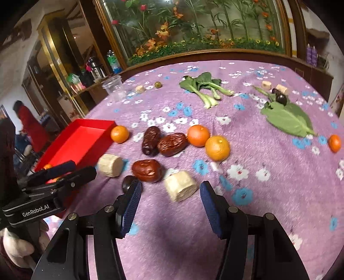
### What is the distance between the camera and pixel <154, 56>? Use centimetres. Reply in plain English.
Looking through the camera, pixel <154, 56> is about 112.5 cm away.

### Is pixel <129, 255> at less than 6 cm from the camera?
Nope.

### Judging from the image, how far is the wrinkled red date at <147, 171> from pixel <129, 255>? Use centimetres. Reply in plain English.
The distance separating the wrinkled red date at <147, 171> and pixel <129, 255> is roughly 10.9 cm.

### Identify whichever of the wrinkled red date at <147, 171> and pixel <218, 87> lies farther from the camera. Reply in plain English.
In terms of distance to the camera, between the wrinkled red date at <147, 171> and pixel <218, 87> the larger belongs to pixel <218, 87>.

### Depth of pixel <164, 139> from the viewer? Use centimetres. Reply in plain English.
Looking through the camera, pixel <164, 139> is about 18.9 cm away.

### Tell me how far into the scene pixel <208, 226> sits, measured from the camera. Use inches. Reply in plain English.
In this image, the depth of pixel <208, 226> is roughly 4.5 in.

